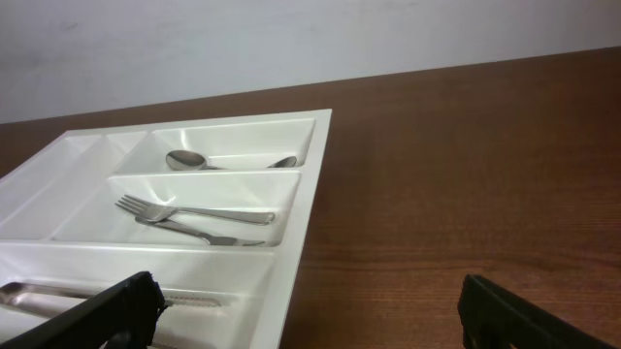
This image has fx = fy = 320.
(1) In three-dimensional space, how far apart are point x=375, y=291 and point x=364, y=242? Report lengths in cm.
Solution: 5.6 cm
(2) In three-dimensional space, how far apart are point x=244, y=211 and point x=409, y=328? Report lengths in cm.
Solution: 22.2 cm
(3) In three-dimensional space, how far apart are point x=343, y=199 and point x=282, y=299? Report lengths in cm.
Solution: 18.4 cm
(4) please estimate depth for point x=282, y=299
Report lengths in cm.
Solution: 21.7 cm
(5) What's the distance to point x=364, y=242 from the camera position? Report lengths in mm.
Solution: 325 mm
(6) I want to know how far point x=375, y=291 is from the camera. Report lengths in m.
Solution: 0.279 m
